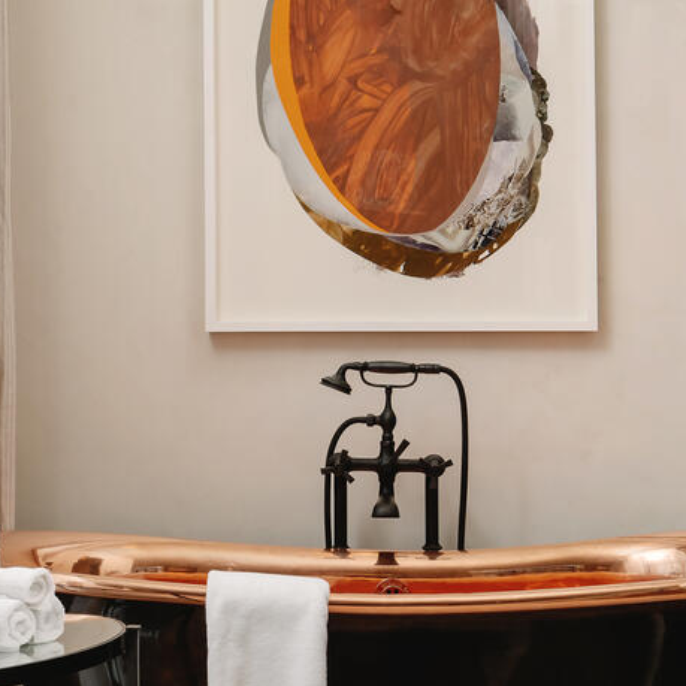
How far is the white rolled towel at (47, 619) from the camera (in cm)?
154.0
